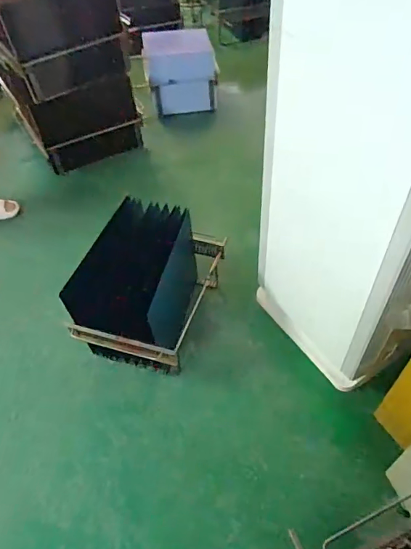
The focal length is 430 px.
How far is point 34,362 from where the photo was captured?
5.957 feet

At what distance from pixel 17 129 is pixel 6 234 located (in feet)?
1.981

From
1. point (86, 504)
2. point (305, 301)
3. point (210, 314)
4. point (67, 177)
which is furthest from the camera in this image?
point (67, 177)

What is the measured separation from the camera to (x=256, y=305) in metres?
1.906

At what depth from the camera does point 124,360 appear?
176.6 cm

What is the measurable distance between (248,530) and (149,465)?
401mm

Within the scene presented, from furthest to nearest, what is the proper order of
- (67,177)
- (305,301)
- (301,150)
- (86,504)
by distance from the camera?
(67,177)
(305,301)
(86,504)
(301,150)

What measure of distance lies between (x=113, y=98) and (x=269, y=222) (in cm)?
158.1

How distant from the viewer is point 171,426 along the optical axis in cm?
159.3

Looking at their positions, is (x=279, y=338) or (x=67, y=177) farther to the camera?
(x=67, y=177)

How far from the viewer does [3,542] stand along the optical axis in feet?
4.669

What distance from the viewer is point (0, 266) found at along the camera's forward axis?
2.554m

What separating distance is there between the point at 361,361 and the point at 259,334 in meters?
0.456

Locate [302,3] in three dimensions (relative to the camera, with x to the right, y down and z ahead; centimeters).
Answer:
(22.0, -60.4, 99.8)

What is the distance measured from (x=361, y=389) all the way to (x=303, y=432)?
0.955 ft

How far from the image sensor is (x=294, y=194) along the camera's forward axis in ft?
4.468

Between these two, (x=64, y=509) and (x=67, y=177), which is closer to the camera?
(x=64, y=509)

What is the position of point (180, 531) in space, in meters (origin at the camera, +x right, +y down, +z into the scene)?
(-0.079, 0.825, 1.352)

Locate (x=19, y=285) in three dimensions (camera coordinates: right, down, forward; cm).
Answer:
(-107.5, 7.2, 262.9)

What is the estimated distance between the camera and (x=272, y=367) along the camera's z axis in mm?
1689

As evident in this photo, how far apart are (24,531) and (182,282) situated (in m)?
0.999

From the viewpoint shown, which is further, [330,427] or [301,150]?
[330,427]

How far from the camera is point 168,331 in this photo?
5.070 ft
